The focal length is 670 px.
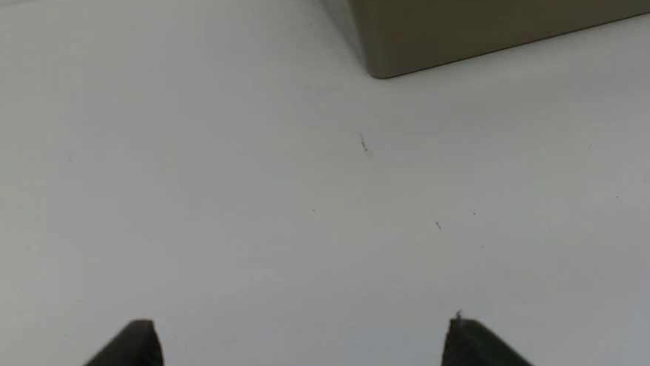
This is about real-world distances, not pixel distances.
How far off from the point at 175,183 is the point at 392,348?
148 millimetres

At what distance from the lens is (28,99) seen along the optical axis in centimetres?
41.6

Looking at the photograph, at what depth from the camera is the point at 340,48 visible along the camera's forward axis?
1.441 feet

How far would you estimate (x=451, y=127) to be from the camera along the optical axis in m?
0.37

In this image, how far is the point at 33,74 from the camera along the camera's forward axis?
43.7cm

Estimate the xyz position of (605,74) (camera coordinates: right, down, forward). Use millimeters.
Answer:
(162, -63, 402)

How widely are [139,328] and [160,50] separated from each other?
0.37 meters

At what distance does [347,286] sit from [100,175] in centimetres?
15.4

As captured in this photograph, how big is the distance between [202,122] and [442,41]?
14.4 centimetres

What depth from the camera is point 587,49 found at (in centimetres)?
42.2

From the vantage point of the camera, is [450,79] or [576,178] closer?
[576,178]

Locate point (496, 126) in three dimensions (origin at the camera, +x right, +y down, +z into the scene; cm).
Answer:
(9.3, -3.1, 37.2)

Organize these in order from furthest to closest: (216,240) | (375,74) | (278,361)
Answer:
(375,74) > (216,240) > (278,361)

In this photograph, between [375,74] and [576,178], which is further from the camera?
[375,74]

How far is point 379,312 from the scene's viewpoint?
28.4 centimetres

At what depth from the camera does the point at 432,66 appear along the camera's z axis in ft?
1.31

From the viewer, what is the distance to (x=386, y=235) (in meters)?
0.32

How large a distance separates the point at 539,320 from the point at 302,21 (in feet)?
0.90

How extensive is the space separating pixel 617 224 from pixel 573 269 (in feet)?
0.12

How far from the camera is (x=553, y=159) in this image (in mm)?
350

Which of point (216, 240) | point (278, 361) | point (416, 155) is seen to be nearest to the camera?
point (278, 361)

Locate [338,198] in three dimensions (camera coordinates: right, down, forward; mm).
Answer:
(7, 8, 336)
